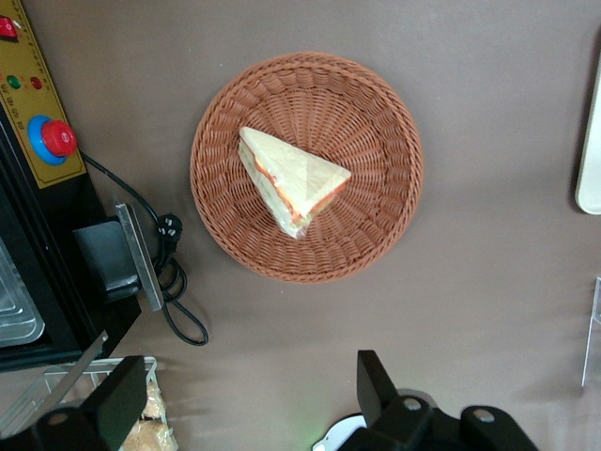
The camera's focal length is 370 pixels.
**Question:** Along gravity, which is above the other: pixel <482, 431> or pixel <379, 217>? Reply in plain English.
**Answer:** Pixel <482, 431> is higher.

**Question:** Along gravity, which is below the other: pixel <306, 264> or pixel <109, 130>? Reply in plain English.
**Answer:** Pixel <109, 130> is lower.

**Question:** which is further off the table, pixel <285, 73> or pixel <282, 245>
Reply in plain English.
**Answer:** Pixel <285, 73> is higher.

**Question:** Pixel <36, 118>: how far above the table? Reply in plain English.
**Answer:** Its height is 0.078 metres.

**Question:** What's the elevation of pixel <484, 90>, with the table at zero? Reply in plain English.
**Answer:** Its height is 0.000 metres.

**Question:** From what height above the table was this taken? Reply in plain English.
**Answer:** The camera is at 0.512 metres.

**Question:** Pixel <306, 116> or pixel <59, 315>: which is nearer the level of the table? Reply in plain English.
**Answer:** It's pixel <306, 116>.

